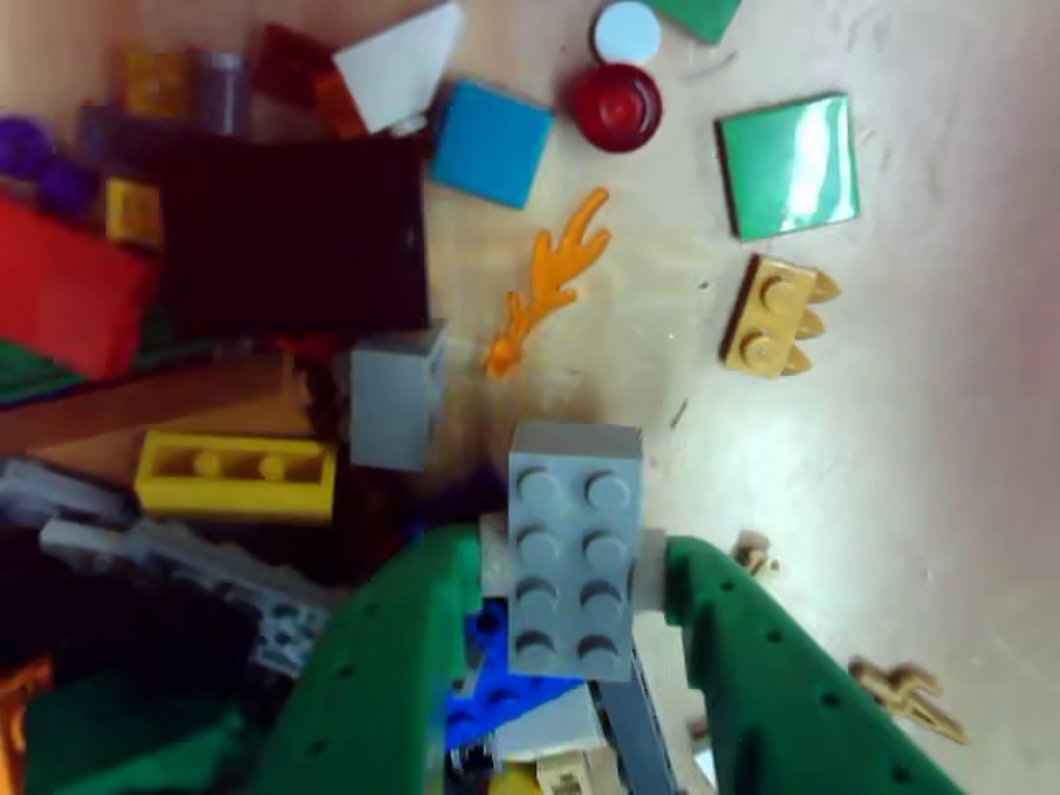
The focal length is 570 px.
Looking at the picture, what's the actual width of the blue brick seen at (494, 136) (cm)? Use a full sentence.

From the image, the width of the blue brick seen at (494, 136) is estimated at 2.0 centimeters.

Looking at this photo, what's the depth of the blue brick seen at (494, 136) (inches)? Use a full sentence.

The distance between the lens and the blue brick seen at (494, 136) is 4.6 inches.

